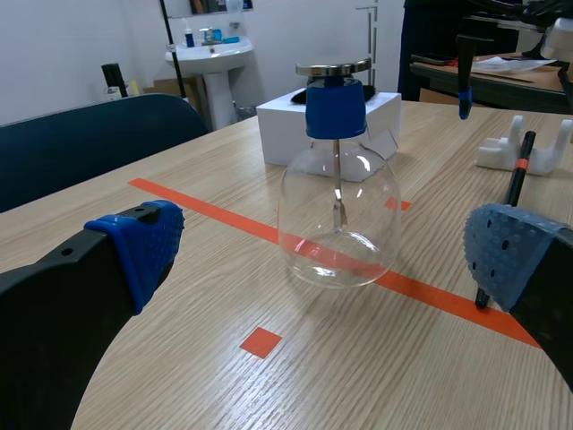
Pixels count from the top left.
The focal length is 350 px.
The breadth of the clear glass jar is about 8.4cm.
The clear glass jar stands 10.3cm high.
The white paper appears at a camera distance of 93.7cm.
